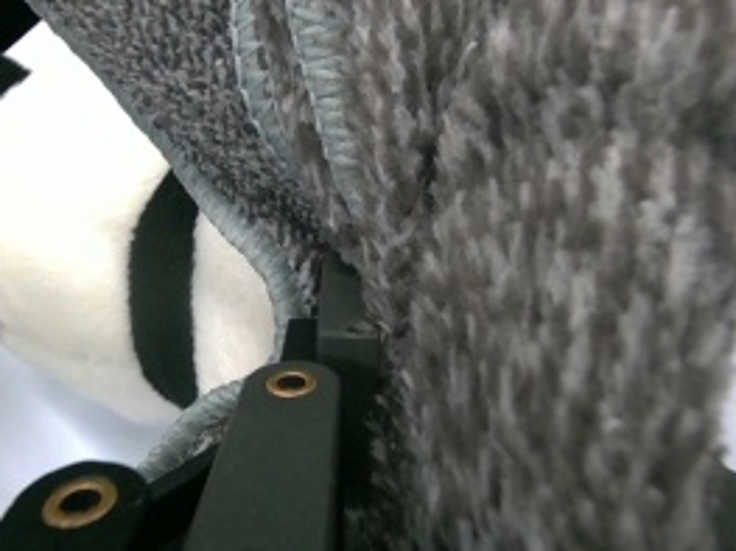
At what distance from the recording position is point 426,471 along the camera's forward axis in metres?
0.073

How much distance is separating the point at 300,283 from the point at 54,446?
225mm

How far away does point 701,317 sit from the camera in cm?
5.5

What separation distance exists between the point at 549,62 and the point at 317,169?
1.63 inches

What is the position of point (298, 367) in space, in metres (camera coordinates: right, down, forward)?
(-0.009, 0.012, 0.081)

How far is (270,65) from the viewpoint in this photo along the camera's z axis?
3.77 inches

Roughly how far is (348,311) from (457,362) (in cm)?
2.7

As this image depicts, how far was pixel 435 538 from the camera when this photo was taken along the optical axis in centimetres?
7.2

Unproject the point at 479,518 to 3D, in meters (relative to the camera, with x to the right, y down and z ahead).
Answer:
(0.012, 0.026, 0.066)

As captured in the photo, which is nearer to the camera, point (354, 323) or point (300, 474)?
point (300, 474)

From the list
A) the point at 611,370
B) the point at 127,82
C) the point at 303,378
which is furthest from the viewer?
the point at 127,82

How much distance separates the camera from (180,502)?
71 mm

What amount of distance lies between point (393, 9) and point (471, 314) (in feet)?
0.135

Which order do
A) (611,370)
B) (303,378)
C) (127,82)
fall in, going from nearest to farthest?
1. (611,370)
2. (303,378)
3. (127,82)

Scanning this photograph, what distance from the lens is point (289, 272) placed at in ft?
0.382

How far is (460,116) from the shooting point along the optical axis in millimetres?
70

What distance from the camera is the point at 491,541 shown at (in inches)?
2.57

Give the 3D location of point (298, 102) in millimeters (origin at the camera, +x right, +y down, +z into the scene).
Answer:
(-11, -27, 93)

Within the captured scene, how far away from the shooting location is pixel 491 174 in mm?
67

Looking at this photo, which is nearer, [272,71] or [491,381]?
[491,381]

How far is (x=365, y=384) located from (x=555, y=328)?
3.5cm

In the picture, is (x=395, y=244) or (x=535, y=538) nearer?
(x=535, y=538)
